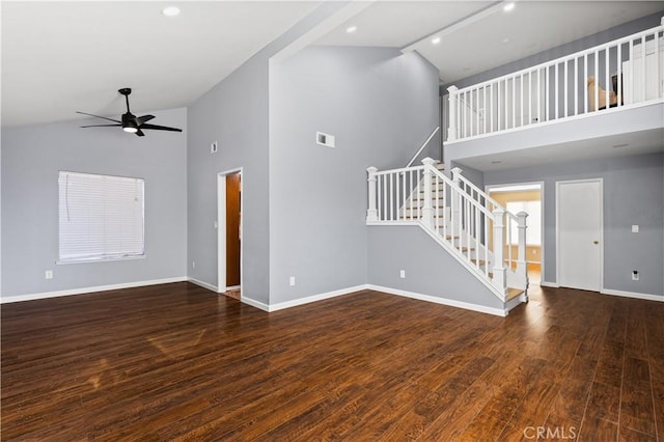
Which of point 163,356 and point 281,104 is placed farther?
point 281,104

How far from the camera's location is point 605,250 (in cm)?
555

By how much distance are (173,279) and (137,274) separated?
2.22ft

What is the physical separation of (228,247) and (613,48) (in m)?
7.81

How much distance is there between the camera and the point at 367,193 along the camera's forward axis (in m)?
5.77

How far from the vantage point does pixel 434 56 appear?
23.6 feet

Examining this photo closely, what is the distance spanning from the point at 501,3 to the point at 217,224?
231 inches

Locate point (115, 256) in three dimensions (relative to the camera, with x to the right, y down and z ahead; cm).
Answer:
(-396, 66, 586)

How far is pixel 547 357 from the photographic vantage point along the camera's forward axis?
9.35ft

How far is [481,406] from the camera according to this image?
2.11m

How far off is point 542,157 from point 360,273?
3.64m

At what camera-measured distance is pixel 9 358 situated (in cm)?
287

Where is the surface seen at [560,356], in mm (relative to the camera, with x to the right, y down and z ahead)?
(2050, 1213, 2869)

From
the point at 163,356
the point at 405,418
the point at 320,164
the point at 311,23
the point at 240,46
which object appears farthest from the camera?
the point at 320,164

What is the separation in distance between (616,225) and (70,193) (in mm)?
9257

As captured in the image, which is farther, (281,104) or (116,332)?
(281,104)

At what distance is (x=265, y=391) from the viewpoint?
90.3 inches

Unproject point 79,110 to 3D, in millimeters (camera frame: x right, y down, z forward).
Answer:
(-3868, -1692, 4902)

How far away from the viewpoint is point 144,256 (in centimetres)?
618

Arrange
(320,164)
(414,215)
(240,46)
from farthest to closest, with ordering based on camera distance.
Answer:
1. (414,215)
2. (320,164)
3. (240,46)

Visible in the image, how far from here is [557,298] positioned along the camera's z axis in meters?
5.13

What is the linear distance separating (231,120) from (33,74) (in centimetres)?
240
